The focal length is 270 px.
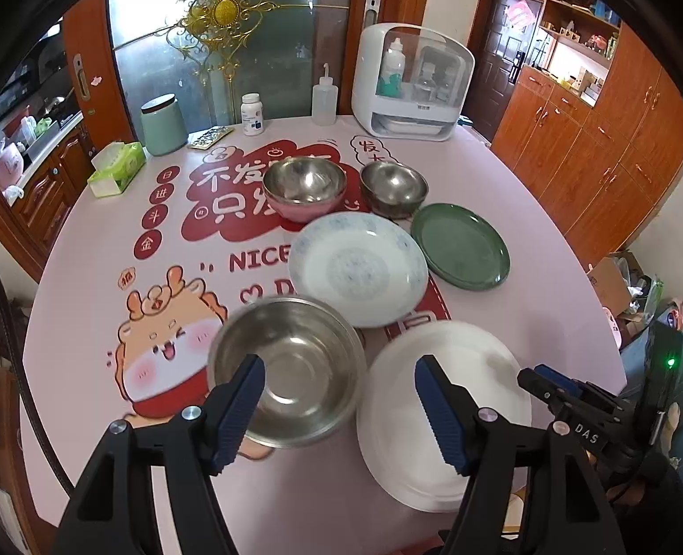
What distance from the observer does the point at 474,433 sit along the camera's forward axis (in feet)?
0.216

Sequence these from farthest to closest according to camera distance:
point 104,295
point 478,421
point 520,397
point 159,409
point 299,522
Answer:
point 104,295 > point 520,397 > point 159,409 > point 299,522 > point 478,421

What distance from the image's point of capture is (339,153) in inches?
21.17

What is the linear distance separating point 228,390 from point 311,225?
302 mm

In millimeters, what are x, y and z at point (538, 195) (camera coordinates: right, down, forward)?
(1483, -639, 1590)

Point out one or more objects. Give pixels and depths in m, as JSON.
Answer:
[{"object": "squeeze bottle", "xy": [324, 102], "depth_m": 0.560}, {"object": "steriliser", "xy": [412, 83], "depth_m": 0.500}]

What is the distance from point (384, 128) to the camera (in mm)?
585

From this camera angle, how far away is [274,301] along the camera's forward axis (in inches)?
10.89

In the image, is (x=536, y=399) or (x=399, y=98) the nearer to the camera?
(x=536, y=399)

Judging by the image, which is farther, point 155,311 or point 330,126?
point 330,126

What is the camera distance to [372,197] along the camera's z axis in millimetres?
389

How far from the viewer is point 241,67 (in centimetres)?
51.0

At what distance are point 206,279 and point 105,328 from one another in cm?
17.9

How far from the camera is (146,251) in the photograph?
1.164 feet

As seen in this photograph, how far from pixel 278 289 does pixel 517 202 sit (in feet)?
1.850

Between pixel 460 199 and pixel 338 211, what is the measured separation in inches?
10.07

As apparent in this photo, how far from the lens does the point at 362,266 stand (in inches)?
14.45

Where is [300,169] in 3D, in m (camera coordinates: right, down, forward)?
(-0.063, -0.169, 0.399)
